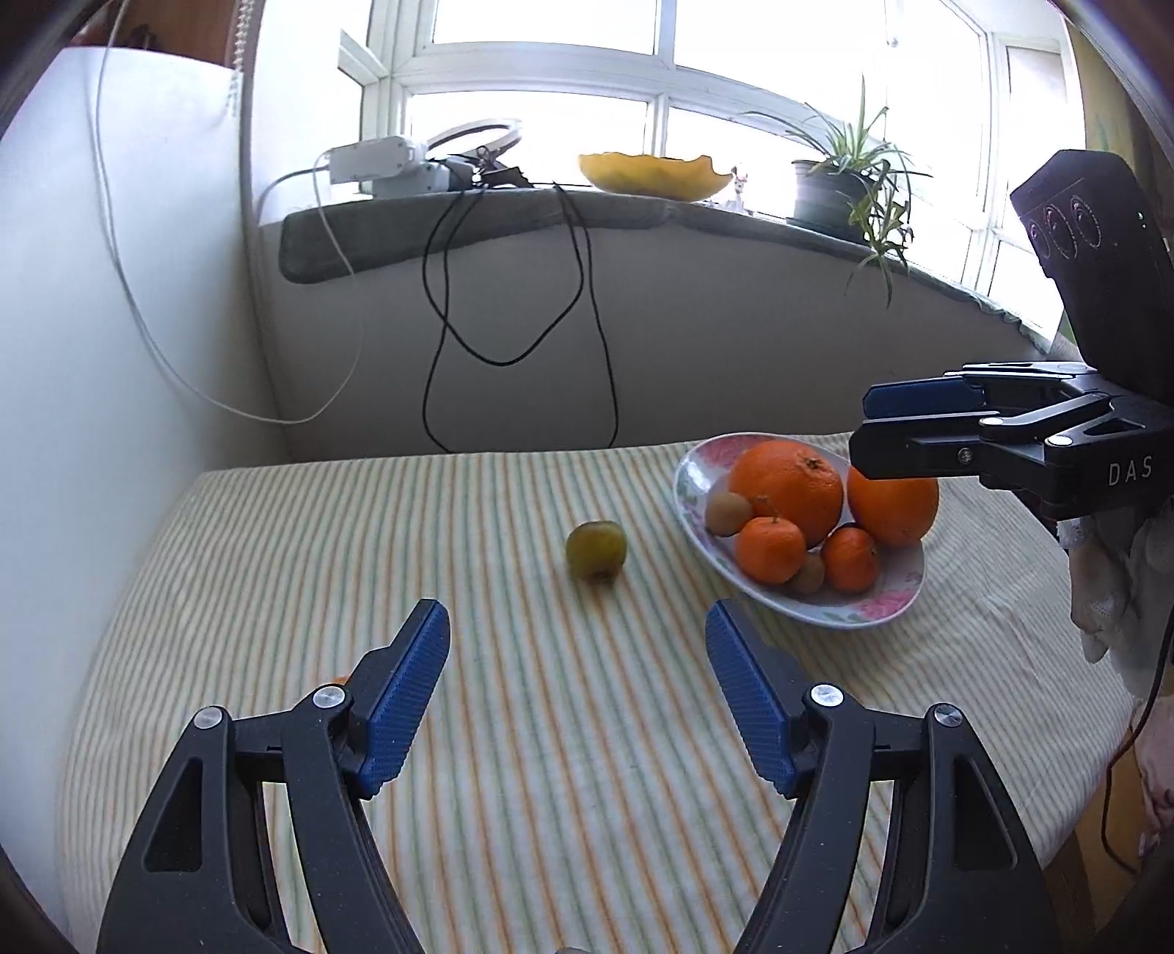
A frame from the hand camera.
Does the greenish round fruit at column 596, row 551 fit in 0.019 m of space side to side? no
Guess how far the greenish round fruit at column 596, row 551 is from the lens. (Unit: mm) I'd say 233 mm.
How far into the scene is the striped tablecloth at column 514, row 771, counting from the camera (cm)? It's roughly 15.7 cm from the lens.
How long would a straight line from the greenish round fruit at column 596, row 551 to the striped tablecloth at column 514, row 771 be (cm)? ~11.8 cm
